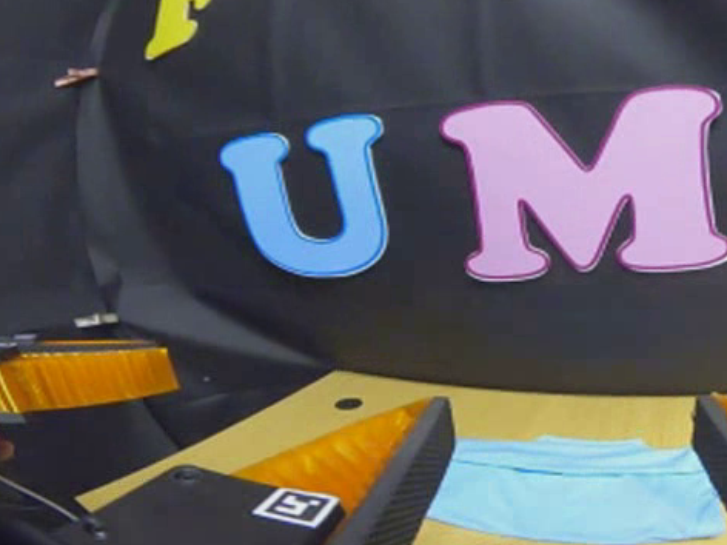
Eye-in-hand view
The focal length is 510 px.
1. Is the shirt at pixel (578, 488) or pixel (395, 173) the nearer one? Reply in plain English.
Closer: the shirt at pixel (578, 488)
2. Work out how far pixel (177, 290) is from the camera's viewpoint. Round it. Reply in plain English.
Depth: 95 cm.
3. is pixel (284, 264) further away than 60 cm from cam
yep
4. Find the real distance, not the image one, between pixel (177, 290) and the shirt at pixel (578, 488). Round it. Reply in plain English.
approx 80 cm
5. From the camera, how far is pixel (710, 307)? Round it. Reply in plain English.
57 cm from the camera.
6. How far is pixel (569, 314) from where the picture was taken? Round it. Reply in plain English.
Approximately 69 cm.
